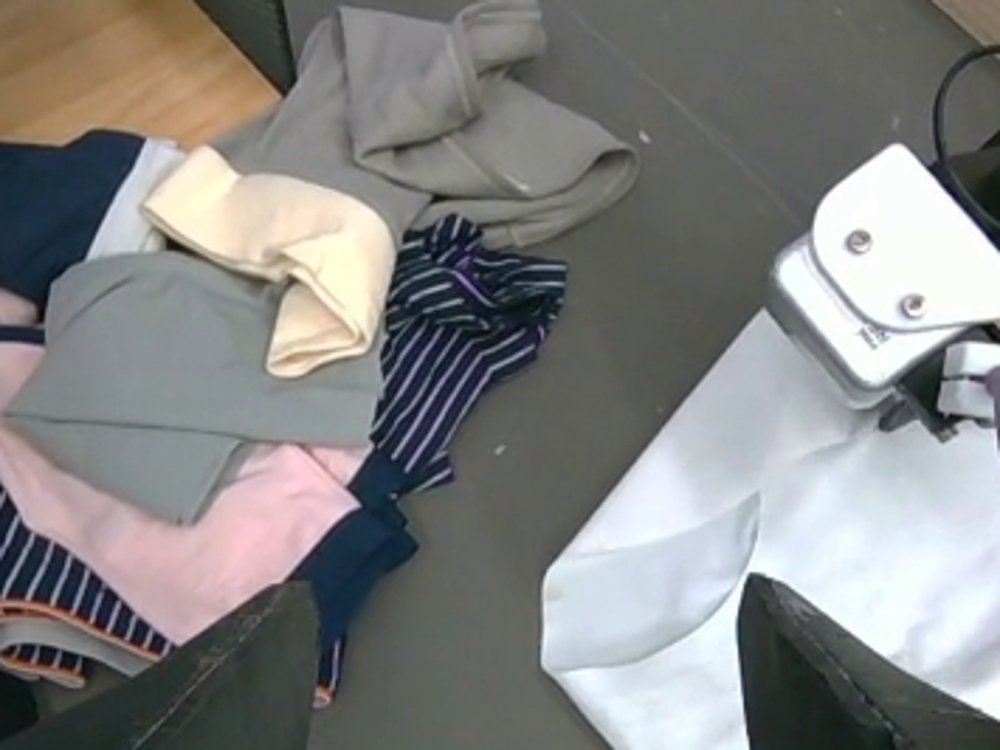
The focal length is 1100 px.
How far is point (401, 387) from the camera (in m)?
0.396
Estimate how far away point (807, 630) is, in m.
0.120
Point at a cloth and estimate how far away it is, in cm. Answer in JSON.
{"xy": [147, 396], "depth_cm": 36.2}
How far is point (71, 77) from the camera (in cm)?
44.6
